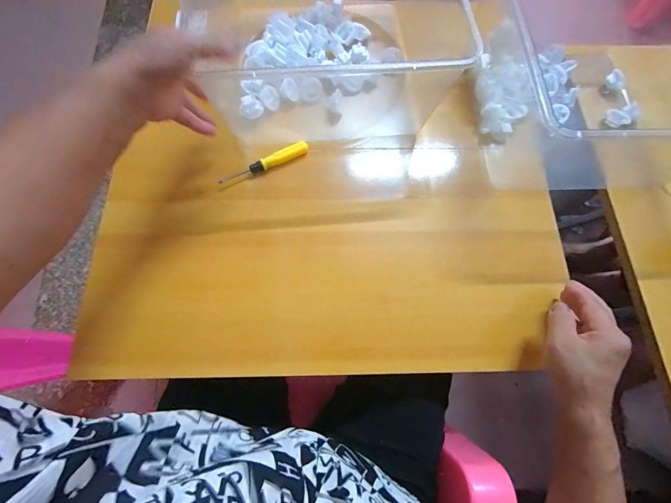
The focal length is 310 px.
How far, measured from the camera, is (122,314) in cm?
35.6

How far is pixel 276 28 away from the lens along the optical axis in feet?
1.47

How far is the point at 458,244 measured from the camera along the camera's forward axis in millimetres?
406

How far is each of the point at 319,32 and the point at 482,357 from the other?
509 millimetres

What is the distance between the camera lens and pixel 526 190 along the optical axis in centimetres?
43.0

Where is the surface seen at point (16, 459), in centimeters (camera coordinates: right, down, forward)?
(-17.2, 11.2, 16.5)

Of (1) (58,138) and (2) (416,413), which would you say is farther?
(2) (416,413)

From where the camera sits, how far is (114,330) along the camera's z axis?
351mm

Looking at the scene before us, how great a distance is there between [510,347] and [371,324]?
165mm

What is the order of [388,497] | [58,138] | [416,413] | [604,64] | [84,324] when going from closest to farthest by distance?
1. [58,138]
2. [388,497]
3. [84,324]
4. [416,413]
5. [604,64]

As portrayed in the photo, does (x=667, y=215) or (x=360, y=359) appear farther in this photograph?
(x=667, y=215)

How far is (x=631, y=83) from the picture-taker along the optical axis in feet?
1.63

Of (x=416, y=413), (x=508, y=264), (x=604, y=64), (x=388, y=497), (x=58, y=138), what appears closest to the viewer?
(x=58, y=138)

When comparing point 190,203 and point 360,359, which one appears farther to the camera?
point 190,203

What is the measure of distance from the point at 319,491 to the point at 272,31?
1.839 ft

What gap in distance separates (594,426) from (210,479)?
0.32 meters

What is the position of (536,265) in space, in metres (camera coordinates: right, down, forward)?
(0.261, 0.018, 0.397)

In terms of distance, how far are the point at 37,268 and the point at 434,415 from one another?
18.48 inches

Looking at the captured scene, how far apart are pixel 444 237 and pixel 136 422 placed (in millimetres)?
374

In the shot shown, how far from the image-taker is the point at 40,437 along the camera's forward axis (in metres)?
0.18

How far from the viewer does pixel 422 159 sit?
0.44 metres

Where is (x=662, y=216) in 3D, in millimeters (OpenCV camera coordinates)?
(464, -50, 433)

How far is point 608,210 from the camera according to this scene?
0.43m
